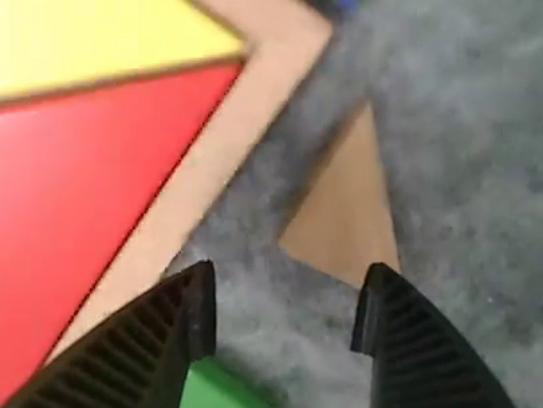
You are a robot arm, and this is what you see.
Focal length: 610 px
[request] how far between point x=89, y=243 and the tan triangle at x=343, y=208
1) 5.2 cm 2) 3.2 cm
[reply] 1)
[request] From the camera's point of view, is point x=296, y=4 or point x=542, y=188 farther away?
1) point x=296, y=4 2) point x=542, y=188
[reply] 2)
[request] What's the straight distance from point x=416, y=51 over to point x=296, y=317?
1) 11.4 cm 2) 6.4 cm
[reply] 2)
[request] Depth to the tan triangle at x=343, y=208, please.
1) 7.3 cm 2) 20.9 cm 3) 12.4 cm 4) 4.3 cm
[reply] 3)
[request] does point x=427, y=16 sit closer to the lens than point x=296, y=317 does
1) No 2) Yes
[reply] 2)
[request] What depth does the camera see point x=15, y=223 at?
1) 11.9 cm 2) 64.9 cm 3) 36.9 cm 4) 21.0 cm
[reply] 1)
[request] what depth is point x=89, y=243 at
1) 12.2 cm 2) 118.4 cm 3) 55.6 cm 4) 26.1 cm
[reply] 1)
